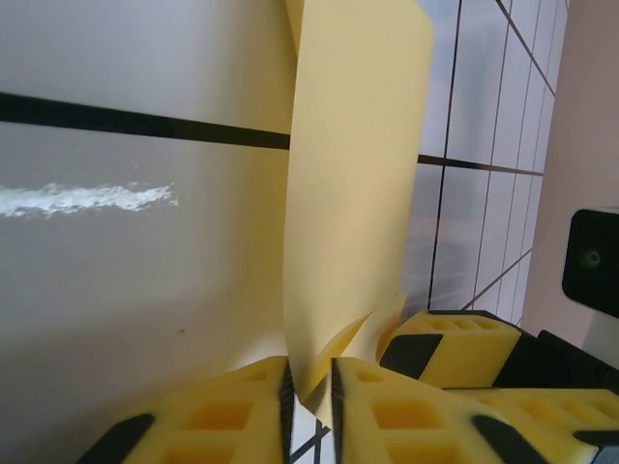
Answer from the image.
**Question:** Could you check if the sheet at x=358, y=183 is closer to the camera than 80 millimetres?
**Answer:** No.

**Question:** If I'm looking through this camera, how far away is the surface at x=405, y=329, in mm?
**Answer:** About 154 millimetres.

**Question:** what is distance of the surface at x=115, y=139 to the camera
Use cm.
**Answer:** Approximately 6.6 centimetres.

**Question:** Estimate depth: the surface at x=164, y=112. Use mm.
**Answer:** Approximately 72 millimetres.

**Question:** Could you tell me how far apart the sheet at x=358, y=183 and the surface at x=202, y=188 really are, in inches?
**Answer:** I'd say 2.3 inches.

